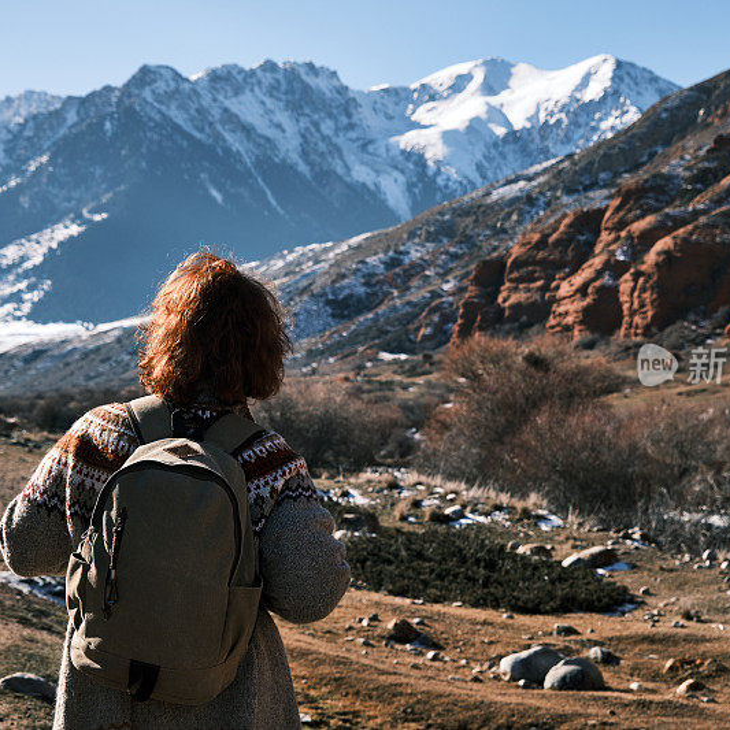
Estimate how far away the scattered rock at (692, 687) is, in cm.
613.9
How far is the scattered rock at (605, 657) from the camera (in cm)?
702.7
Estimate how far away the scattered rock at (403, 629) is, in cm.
771.9
